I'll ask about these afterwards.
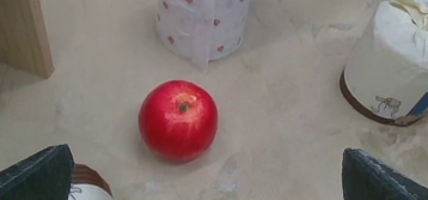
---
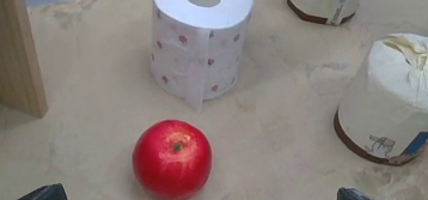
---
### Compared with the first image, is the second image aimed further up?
yes

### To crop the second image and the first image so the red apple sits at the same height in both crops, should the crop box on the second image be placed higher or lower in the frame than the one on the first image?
lower

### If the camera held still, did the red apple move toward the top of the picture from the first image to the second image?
no

